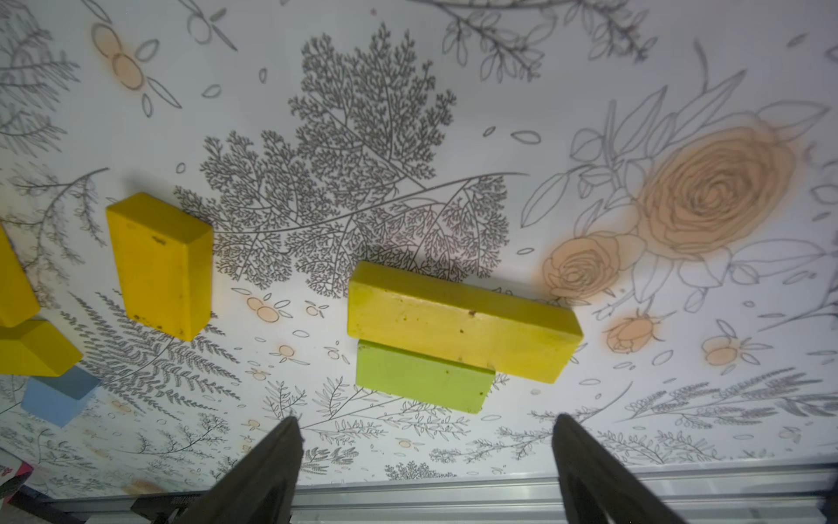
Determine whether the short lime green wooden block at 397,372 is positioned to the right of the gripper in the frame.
No
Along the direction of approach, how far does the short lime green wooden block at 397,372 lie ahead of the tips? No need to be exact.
3 centimeters
